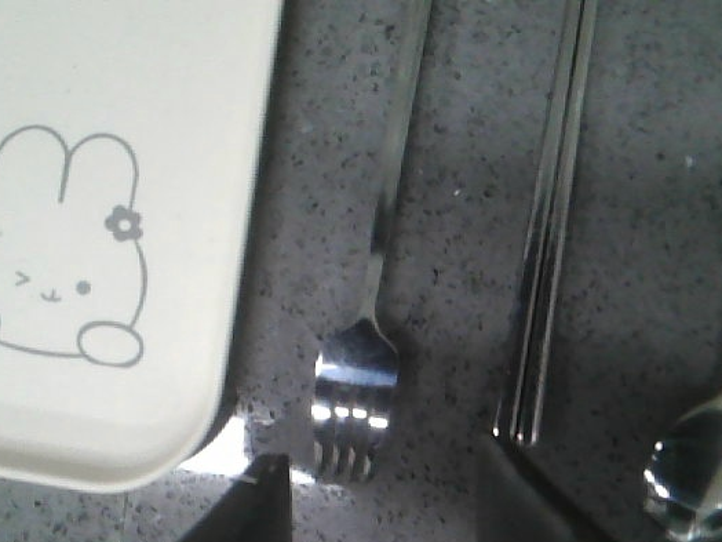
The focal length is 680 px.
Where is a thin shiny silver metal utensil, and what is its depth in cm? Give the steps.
Location: (518, 414)
Opposite edges: (529, 218), (565, 224)
Span in pixels = √((565 − 529)² + (224 − 218)²) = 36 px
Real span ≈ 1.1 cm
Distance from the camera = focal length × real span / span in pixels = 680 × 1.1 / 36 = 20.8 cm
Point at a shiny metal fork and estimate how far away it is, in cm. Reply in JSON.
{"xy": [356, 366], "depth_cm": 21.0}
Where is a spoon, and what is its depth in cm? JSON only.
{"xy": [707, 475], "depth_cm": 21.1}
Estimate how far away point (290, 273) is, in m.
0.22
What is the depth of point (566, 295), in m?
0.22
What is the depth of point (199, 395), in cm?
21.4
